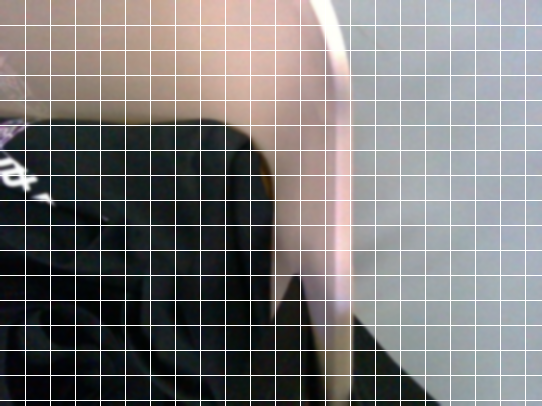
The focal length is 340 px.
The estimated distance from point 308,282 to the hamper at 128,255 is 14.9 cm.
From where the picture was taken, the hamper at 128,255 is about 20.1 cm away.
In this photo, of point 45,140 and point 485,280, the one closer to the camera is point 45,140.
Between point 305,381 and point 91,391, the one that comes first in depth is point 305,381.
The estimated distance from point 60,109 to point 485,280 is 37.0 cm.
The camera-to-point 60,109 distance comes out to 19.8 cm.
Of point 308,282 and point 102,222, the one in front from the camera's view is point 308,282.
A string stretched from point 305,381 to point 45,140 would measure 20.3 cm.
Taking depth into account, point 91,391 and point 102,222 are 10.5 cm apart.
